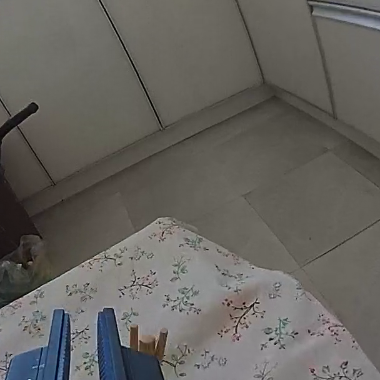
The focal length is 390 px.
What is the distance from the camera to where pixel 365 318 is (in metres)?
0.63

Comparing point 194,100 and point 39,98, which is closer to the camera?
point 39,98

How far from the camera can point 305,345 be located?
36.3cm

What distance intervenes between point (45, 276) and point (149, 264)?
54.5cm

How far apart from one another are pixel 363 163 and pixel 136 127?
714 millimetres

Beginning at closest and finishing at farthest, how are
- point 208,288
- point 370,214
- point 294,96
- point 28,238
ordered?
point 208,288, point 370,214, point 28,238, point 294,96

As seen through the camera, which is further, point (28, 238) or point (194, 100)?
point (194, 100)

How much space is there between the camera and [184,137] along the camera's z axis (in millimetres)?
1334

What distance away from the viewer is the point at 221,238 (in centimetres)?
92.6

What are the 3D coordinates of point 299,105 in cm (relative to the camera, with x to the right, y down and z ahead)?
(36.7, -27.4, 120.5)

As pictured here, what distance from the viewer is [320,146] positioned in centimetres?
108.7

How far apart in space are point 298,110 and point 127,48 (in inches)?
23.50

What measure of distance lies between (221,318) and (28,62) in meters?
0.93

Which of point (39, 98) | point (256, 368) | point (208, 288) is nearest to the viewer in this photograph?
point (256, 368)

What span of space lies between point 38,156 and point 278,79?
823 mm

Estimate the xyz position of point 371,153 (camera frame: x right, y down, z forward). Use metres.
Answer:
(0.491, -0.106, 0.944)

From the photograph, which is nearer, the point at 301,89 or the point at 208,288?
the point at 208,288

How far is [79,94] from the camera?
1.12 metres

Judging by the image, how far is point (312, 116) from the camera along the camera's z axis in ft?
3.97

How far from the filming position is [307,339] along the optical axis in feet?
1.21

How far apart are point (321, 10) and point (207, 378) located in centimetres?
79.8

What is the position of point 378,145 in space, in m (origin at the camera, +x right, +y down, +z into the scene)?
(0.486, -0.119, 0.891)

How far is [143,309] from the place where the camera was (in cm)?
45.9
